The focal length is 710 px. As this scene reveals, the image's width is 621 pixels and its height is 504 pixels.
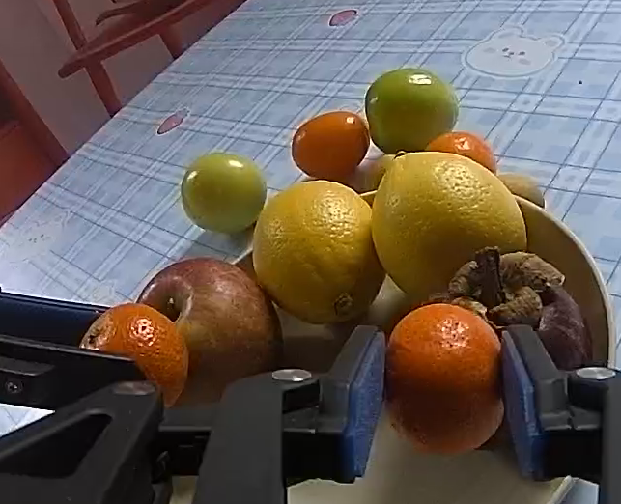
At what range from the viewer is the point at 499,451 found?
227 millimetres

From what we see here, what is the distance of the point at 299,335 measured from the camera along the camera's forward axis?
319 millimetres

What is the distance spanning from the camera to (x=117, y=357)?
7.94 inches

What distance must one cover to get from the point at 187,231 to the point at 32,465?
367mm

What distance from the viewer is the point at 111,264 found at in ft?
1.518

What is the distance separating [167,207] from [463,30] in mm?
233

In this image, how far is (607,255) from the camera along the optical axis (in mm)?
279

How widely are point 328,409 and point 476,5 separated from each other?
0.448 m

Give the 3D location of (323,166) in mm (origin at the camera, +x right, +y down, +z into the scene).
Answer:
(7, -47, 393)

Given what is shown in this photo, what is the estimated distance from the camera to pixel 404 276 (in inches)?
10.75

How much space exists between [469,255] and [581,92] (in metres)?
0.161

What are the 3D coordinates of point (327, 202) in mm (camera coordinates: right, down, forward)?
(7, -21, 301)

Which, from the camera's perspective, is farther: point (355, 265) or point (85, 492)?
point (355, 265)

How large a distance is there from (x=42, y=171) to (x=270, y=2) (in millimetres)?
580

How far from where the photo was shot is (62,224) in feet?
1.783

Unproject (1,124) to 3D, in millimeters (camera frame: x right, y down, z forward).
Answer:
(-485, -182, 1036)

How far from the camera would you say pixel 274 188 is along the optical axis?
433mm

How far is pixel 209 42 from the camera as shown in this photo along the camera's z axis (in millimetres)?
670

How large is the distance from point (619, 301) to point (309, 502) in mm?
141
